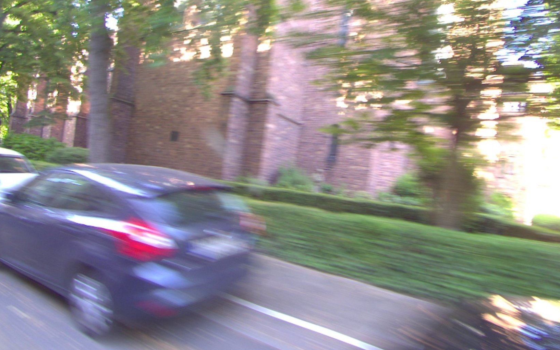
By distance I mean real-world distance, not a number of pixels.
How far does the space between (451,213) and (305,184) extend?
31.3 feet

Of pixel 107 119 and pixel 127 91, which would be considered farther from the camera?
pixel 127 91

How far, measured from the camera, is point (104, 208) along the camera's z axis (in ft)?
10.6

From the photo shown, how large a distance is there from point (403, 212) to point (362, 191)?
4.70 m

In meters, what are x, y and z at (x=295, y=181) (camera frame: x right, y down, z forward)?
(0.74, 0.31, 15.91)

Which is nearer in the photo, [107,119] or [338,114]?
[338,114]

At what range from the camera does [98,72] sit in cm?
1055

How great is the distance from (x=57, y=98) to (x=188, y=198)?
47.0 feet

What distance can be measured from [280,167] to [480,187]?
10466 millimetres

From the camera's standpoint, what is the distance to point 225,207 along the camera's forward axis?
366 cm

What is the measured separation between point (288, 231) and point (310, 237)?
18.3 inches

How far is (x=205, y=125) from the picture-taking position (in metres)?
18.3

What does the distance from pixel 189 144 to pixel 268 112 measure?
536 cm

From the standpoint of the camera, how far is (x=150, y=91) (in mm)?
21239

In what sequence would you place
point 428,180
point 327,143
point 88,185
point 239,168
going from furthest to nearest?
point 327,143, point 239,168, point 428,180, point 88,185

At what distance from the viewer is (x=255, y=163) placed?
1627cm

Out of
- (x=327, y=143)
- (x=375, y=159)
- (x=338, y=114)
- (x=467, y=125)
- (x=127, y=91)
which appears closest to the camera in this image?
(x=338, y=114)

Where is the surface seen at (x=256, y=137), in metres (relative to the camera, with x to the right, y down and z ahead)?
(-1.10, -1.69, 16.33)

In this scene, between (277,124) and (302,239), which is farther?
(277,124)

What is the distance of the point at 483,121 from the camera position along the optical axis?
6.25 meters

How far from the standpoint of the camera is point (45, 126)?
49.6 feet

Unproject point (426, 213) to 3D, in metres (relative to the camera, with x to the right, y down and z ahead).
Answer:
(4.97, 1.26, 11.19)

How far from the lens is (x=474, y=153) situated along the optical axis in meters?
10.0
